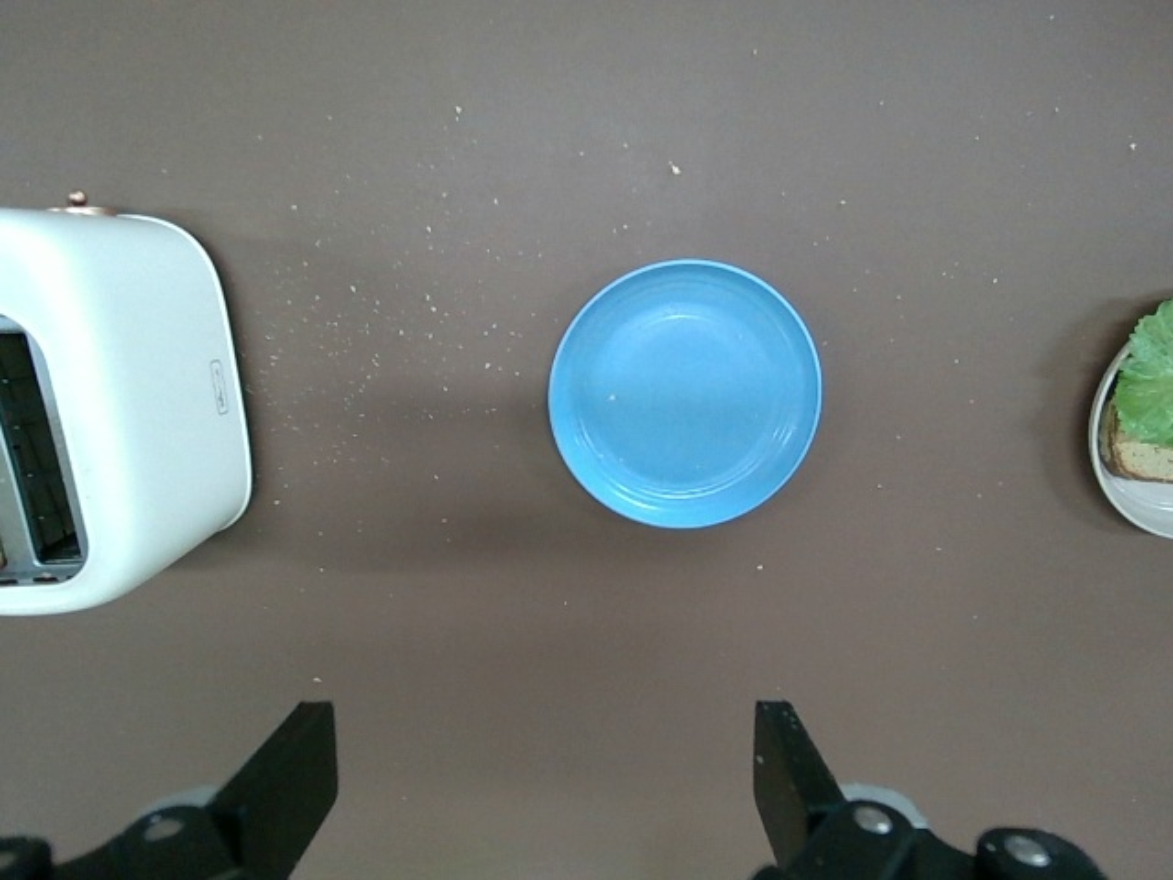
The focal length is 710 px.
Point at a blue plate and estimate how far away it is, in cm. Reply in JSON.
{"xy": [686, 393], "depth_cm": 53.0}
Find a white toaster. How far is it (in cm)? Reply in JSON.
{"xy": [129, 404], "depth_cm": 39.0}
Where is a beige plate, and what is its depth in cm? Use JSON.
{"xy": [1111, 481], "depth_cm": 54.7}
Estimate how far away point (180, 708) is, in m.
0.599
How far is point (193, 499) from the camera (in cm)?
45.2
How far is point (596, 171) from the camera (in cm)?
49.8
